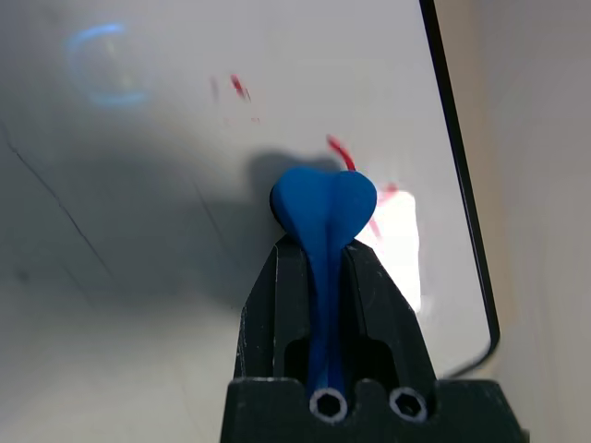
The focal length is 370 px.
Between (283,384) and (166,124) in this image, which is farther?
(166,124)

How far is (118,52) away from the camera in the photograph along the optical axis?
0.347ft

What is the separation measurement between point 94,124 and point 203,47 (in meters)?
0.04

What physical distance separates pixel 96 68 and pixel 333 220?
0.272 feet

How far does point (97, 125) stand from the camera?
0.11 metres

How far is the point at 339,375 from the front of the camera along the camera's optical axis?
0.10 meters

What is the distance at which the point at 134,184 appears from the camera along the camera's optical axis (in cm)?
11.6

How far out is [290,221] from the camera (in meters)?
0.11

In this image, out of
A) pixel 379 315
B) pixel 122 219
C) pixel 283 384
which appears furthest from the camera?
pixel 122 219

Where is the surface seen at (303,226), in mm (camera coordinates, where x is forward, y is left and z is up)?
(109, -4, -2)

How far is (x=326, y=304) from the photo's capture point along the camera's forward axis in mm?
103

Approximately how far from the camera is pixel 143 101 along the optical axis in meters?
0.11

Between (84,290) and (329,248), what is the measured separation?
8.1cm

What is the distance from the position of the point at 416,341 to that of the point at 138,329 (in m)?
0.09

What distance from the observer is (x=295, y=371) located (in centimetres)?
7.8

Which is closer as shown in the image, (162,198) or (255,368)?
(255,368)

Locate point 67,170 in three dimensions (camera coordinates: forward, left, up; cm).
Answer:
(10.9, 6.7, 1.6)

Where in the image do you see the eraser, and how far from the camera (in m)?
(321, 204), 0.111 m
